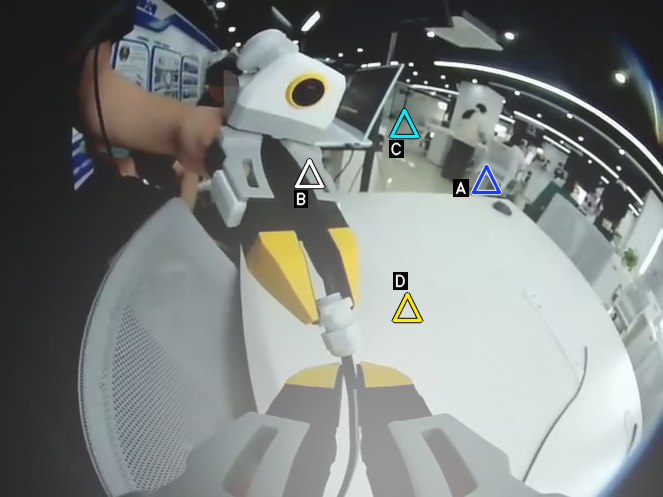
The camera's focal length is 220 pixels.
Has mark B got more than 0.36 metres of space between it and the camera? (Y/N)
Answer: N
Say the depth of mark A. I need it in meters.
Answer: 2.62
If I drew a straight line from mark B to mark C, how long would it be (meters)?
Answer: 5.57
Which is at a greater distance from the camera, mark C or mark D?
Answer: mark C
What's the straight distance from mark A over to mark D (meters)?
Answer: 3.33
